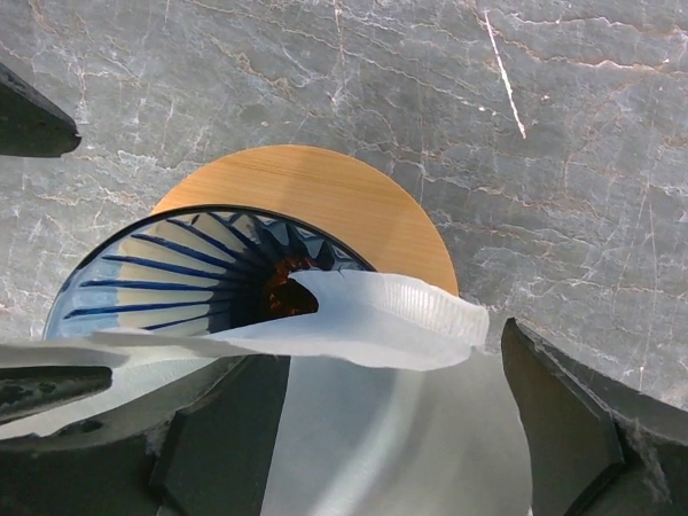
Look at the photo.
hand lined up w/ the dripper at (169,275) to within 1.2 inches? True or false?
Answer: false
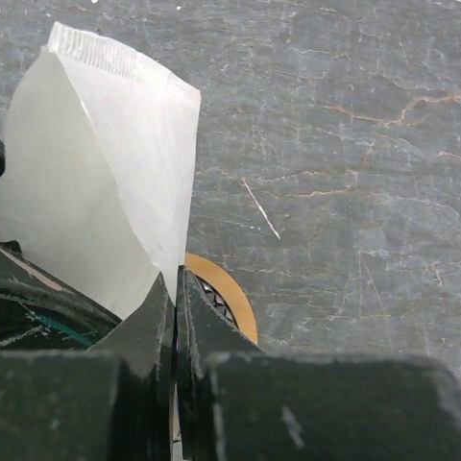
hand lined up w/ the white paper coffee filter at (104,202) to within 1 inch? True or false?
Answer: false
